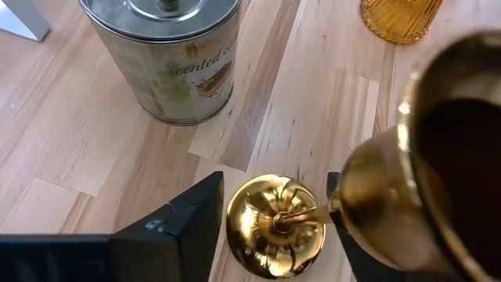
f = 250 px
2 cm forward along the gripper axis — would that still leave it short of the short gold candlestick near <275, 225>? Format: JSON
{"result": true}

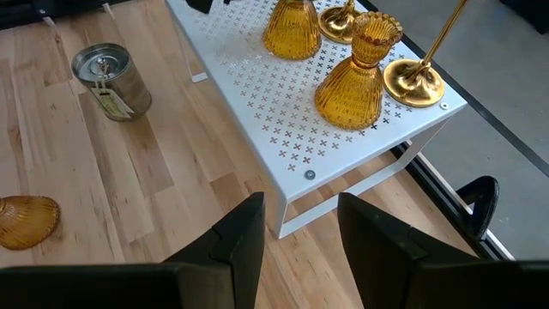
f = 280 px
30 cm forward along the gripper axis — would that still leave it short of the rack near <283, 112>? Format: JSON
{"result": false}

